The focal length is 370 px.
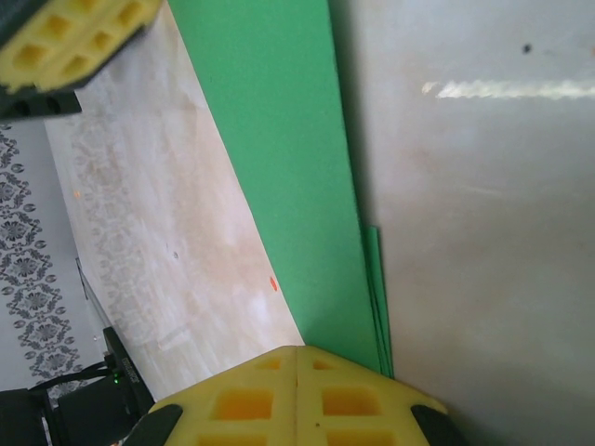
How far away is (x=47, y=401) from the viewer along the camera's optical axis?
0.310 meters

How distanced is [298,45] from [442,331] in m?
0.057

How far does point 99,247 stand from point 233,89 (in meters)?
0.306

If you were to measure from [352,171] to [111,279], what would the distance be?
32.7 centimetres

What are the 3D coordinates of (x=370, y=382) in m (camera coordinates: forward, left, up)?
(0.071, -0.014, -0.030)

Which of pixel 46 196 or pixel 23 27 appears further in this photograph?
pixel 46 196

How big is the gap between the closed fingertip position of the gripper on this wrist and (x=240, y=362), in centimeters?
5.0

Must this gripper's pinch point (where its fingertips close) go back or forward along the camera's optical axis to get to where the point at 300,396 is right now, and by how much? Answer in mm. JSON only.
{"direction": "back", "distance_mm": 27}

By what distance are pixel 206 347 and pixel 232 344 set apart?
3.1 centimetres

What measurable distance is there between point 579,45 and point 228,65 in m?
0.070

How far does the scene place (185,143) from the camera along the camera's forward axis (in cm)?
12.6

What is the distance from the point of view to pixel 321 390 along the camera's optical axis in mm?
68

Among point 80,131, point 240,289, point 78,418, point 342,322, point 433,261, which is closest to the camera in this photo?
point 433,261

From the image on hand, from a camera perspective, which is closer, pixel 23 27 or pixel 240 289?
pixel 23 27

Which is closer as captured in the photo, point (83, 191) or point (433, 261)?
point (433, 261)

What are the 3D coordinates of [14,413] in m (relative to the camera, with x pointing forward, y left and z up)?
(0.291, 0.228, -0.150)

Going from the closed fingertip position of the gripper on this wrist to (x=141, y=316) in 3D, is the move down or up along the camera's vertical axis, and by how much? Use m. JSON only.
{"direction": "down", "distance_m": 0.029}

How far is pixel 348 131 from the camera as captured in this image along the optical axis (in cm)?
6.7

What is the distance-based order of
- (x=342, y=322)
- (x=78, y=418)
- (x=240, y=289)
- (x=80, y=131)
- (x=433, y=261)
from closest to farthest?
(x=433, y=261)
(x=342, y=322)
(x=240, y=289)
(x=80, y=131)
(x=78, y=418)

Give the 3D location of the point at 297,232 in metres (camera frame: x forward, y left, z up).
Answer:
(0.084, 0.000, -0.001)

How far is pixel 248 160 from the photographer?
0.304ft

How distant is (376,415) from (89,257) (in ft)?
1.452

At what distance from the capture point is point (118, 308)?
0.344 m

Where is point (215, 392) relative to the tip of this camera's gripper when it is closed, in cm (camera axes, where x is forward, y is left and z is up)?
(-2.6, 1.6, 0.4)

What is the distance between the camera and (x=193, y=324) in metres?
0.169

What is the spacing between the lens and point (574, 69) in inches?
1.59

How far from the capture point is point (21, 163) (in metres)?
0.502
